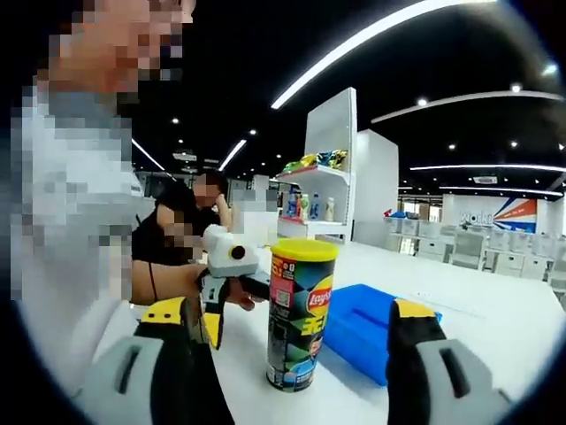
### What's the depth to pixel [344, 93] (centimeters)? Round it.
About 133 centimeters

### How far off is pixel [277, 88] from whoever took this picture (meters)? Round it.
About 2.37 meters

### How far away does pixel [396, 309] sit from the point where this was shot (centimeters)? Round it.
About 8 centimeters

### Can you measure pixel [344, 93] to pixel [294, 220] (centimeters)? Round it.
About 117 centimeters

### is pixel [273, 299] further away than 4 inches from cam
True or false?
True

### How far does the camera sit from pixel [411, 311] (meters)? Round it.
About 0.07 meters

